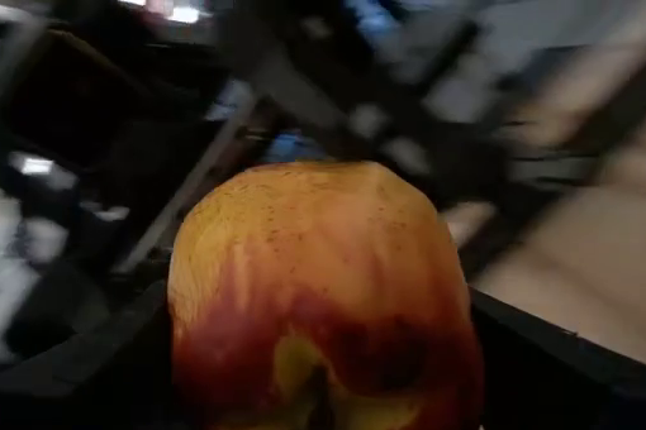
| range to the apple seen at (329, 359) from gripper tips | 3.9 centimetres. |
